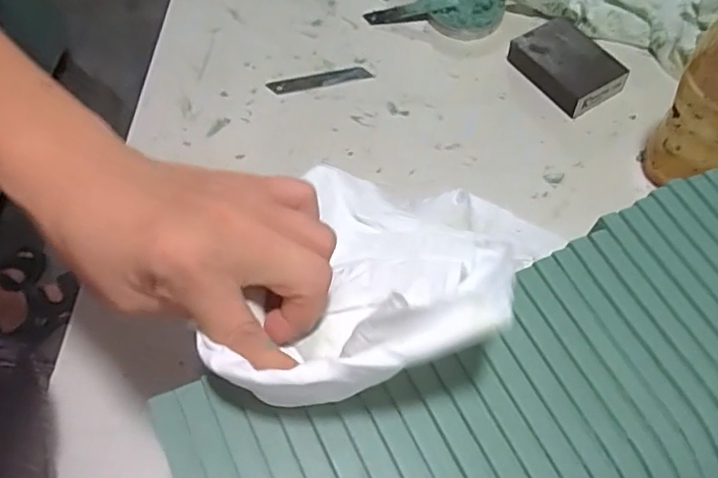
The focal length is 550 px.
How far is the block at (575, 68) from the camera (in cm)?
54.4
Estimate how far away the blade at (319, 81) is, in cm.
54.9
